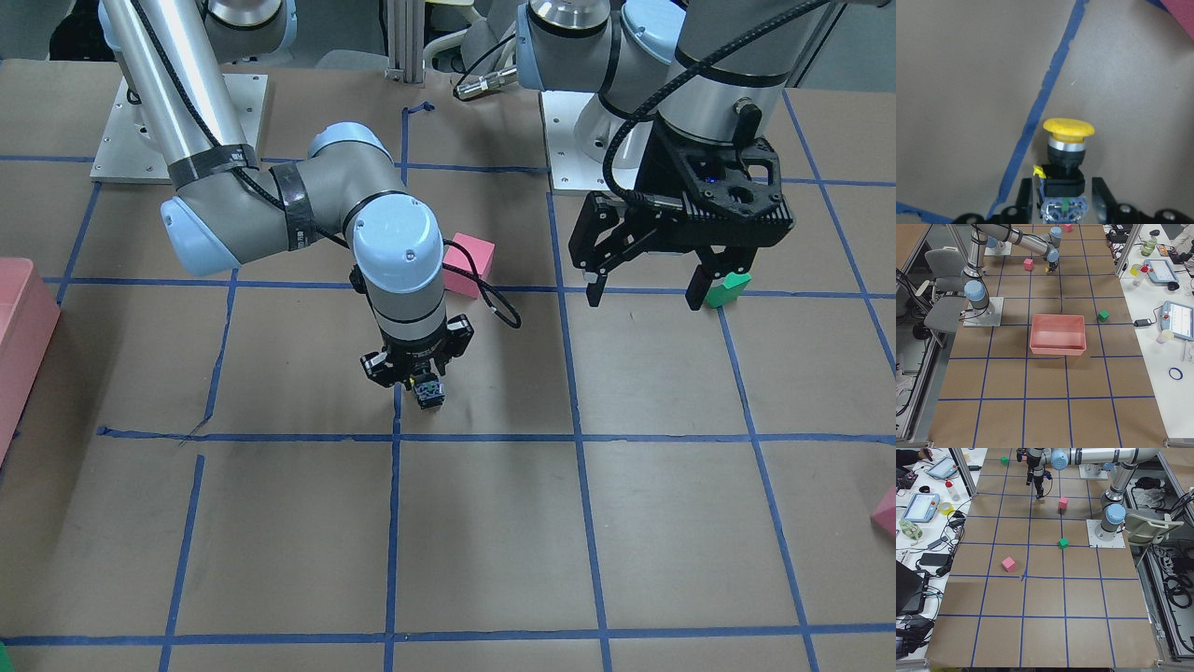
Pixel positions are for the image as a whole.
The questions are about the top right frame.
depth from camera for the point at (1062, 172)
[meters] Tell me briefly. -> The camera is separated from the point at (1062, 172) by 0.163 m.
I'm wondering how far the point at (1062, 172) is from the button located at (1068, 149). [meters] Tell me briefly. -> The button located at (1068, 149) and the point at (1062, 172) are 0.020 m apart.
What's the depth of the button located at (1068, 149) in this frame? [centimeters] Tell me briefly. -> Seen from the camera, the button located at (1068, 149) lies at a depth of 15.6 cm.
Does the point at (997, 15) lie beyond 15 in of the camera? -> No.
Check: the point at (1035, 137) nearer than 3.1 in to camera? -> No.
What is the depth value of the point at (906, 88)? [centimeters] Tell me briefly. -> The camera is separated from the point at (906, 88) by 16.4 cm.
